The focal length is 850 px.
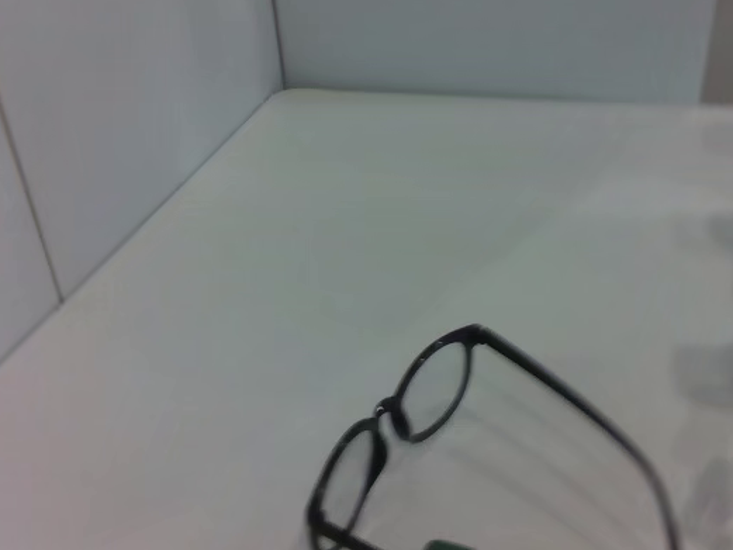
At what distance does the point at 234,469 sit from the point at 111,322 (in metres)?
0.156

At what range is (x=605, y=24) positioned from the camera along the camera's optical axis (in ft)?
2.447

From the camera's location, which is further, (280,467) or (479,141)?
(479,141)

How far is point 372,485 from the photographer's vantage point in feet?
1.351

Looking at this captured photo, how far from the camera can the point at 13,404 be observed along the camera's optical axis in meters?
0.471

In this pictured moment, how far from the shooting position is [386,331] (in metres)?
0.514

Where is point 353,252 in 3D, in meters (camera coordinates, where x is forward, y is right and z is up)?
(0.590, -0.009, 0.016)

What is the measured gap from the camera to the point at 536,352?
0.492 m

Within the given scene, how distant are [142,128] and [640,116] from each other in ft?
1.394

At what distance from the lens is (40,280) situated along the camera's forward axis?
523mm

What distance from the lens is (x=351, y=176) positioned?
0.685 meters

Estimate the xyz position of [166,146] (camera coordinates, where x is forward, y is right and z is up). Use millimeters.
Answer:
(649, -152, 97)

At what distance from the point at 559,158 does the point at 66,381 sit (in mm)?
416

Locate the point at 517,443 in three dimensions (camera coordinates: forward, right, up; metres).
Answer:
(0.433, 0.075, -0.085)

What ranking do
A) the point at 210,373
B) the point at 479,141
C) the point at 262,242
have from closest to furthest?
the point at 210,373 < the point at 262,242 < the point at 479,141

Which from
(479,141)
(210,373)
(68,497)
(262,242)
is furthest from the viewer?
(479,141)

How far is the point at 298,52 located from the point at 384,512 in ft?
1.800

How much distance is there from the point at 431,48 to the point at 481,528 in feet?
1.709

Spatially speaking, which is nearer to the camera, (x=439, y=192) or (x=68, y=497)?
(x=68, y=497)

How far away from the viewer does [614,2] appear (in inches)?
28.90

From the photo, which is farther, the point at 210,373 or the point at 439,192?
the point at 439,192

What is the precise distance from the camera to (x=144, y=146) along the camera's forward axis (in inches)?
24.29

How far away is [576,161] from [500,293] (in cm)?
19.7
